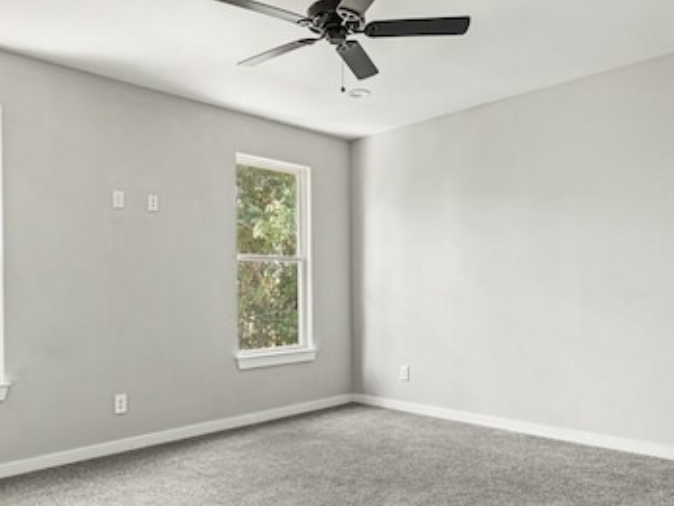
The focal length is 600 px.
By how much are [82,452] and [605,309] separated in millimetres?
3778

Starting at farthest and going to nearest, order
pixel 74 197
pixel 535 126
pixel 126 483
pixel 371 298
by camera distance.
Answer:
pixel 371 298 > pixel 535 126 > pixel 74 197 > pixel 126 483

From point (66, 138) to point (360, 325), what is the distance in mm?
3192

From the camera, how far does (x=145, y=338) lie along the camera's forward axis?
4260 mm

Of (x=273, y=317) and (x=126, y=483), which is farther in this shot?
(x=273, y=317)

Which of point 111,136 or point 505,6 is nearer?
point 505,6

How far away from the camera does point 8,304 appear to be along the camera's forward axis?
3.59 m

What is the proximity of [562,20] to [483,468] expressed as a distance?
2.68 meters

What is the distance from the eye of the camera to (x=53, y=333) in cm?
377

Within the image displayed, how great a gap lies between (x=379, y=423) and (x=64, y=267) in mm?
2761

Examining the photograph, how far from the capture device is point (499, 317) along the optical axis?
4.90 metres

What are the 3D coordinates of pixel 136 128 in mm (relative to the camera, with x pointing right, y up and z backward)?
(-1470, 894, -4356)

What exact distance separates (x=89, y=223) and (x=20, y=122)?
746 mm

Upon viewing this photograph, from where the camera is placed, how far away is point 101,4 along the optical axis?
319cm

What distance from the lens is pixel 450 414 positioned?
5.13 m

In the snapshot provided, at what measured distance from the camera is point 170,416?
4.37 meters

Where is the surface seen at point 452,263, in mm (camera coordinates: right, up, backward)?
(990, -109, -5242)

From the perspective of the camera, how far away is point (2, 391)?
3.49 meters

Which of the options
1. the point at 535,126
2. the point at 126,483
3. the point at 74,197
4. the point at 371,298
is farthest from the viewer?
the point at 371,298

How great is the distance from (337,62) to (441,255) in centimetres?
202

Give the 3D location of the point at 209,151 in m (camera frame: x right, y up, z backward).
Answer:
(-1.04, 0.80, -4.84)

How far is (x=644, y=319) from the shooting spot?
4149 mm

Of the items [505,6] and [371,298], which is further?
[371,298]
